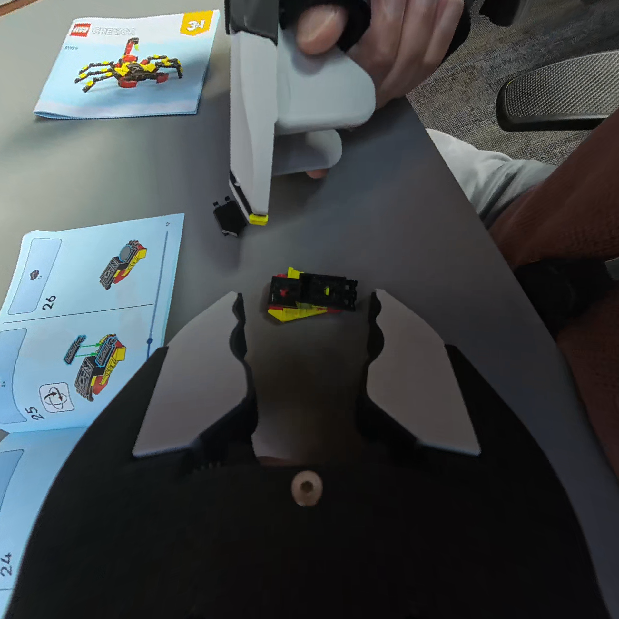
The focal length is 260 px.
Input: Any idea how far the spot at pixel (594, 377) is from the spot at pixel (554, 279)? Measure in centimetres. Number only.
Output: 4.7
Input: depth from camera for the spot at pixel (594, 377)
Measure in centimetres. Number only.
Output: 11.6
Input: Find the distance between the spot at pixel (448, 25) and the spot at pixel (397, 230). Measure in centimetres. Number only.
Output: 9.4
